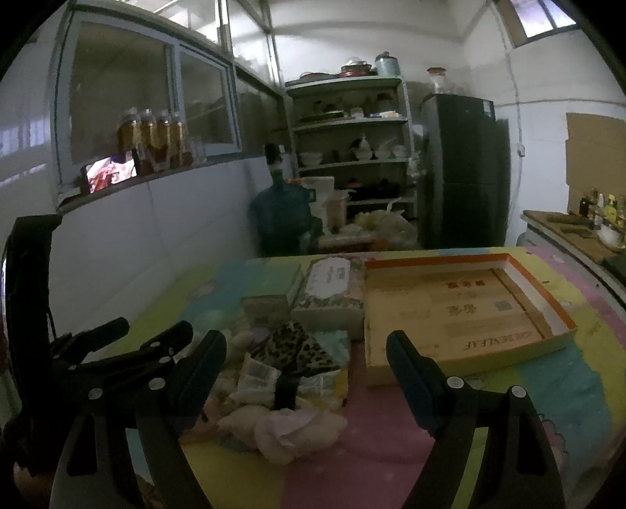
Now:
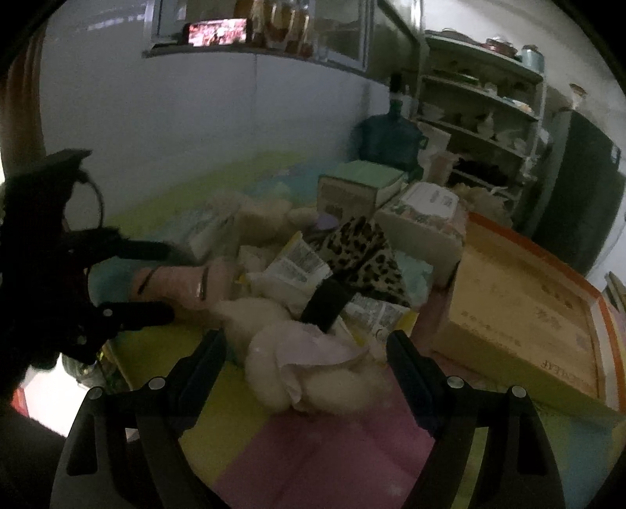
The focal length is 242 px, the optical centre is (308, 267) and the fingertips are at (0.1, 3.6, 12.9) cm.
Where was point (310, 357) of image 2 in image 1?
[289, 427]
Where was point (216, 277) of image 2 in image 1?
[207, 403]
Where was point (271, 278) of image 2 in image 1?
[245, 393]
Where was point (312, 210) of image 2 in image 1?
[246, 332]
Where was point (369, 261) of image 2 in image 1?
[300, 352]
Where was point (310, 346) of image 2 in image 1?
[287, 421]
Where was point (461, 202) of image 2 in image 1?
[353, 263]
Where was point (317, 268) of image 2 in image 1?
[270, 373]
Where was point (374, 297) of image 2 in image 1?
[313, 374]
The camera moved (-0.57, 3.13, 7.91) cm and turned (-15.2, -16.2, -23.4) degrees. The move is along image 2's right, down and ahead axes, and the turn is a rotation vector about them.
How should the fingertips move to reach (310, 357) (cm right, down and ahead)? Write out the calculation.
Match in image 1: (289, 427)
Lens distortion: too large to triangulate
Depth by eye ≈ 10.5 cm
Right of the camera ≈ 0.1 cm
Down from the camera ≈ 4.1 cm
Offset = (right, down, depth) - fingertips = (0.1, 4.1, 10.5) - (0.1, 3.6, 12.9) = (0.0, 0.5, -2.4) cm
Between the fingers? yes
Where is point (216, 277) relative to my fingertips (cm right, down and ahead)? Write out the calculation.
Match in image 1: (207, 403)
Lens distortion: too large to triangulate
Depth by eye ≈ 17.0 cm
Right of the camera ≈ -6.8 cm
Down from the camera ≈ 0.8 cm
Offset = (right, down, depth) - fingertips = (-6.8, 0.8, 17.0) - (0.1, 3.6, 12.9) = (-6.9, -2.8, 4.1) cm
Between the fingers? no
